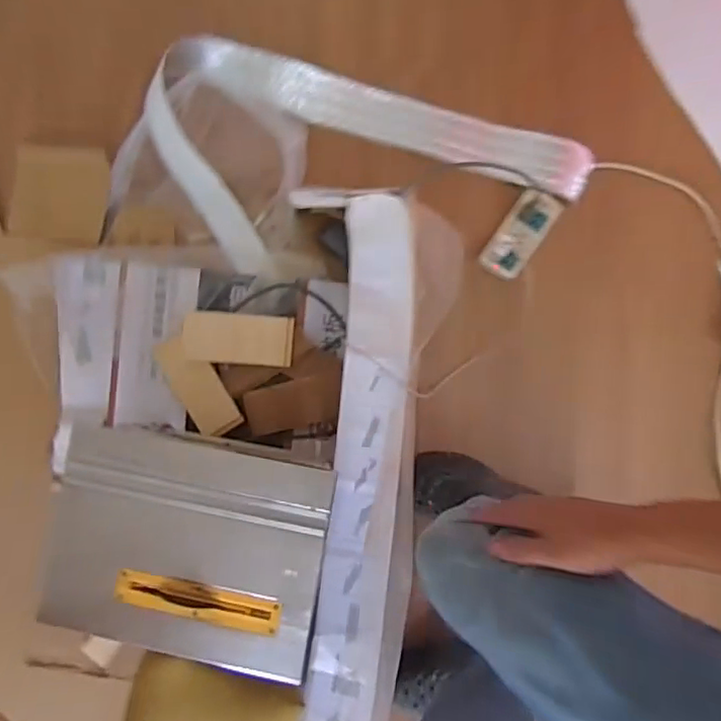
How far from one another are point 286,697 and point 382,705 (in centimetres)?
16.1

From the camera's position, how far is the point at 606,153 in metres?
1.211

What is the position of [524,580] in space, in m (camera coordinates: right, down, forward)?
(0.137, 0.191, 0.547)

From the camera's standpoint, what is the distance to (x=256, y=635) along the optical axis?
828 mm

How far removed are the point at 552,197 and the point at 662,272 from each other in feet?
0.762

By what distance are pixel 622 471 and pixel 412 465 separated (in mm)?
385

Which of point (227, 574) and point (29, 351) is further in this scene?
point (29, 351)

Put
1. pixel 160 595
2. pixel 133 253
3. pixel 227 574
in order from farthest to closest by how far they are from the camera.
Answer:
pixel 133 253, pixel 227 574, pixel 160 595

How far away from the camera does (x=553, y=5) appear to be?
113.4 centimetres

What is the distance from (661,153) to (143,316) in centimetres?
101.2

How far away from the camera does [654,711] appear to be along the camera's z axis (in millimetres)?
476

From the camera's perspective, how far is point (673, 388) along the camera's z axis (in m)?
1.130

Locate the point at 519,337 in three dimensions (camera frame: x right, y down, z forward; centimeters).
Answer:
(27.7, -4.2, 112.6)

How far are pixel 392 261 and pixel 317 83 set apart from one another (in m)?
0.416

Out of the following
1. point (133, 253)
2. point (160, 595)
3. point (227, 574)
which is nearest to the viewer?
point (160, 595)

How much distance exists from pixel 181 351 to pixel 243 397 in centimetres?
14.5

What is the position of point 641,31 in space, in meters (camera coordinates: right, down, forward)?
(0.491, -0.589, 1.143)

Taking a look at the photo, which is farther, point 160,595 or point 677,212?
point 677,212

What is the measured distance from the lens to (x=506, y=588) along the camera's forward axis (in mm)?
556

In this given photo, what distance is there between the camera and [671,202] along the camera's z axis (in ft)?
3.702

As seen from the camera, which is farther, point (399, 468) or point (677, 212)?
point (677, 212)

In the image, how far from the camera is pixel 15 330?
43.77 inches

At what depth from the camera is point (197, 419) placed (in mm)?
1071
